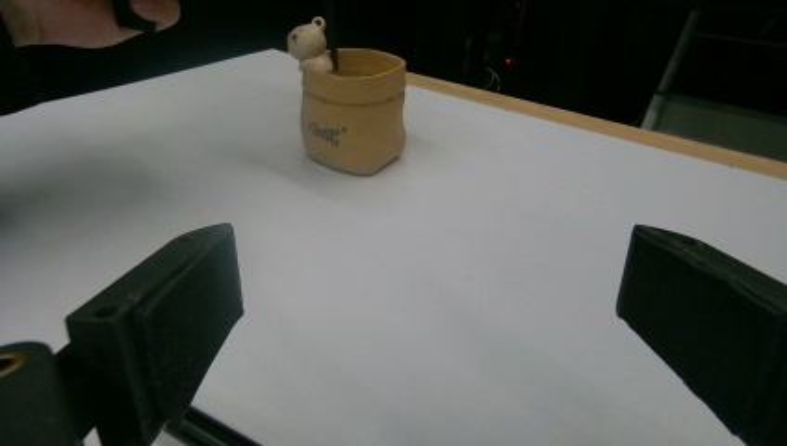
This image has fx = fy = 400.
Question: For my lab report, what is the width of the tan pot? [centimetres]
Answer: 7.7 cm

Question: Depth estimate for the tan pot, please. [centimetres]
Answer: 27.7 cm

